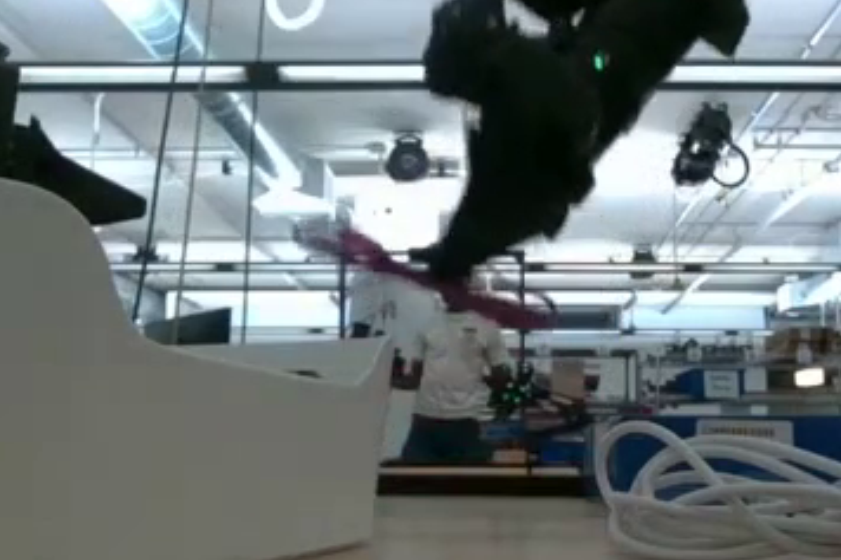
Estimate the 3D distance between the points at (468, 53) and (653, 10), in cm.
9.5
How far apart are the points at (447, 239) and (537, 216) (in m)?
0.048
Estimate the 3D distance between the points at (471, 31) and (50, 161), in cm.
26.6
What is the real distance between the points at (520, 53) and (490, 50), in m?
0.013
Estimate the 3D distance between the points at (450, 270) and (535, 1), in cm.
15.9
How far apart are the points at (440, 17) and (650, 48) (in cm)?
10.8
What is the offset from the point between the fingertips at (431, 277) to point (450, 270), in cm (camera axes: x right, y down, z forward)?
1.0, -0.3, -0.6
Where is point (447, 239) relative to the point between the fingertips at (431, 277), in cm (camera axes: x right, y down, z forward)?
0.9, -1.9, -0.9
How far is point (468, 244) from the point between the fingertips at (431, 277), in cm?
2.8
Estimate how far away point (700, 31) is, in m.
0.412
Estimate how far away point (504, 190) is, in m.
0.399
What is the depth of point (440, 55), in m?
0.394
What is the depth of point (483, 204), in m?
0.400
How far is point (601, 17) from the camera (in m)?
0.393
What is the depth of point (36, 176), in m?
0.456
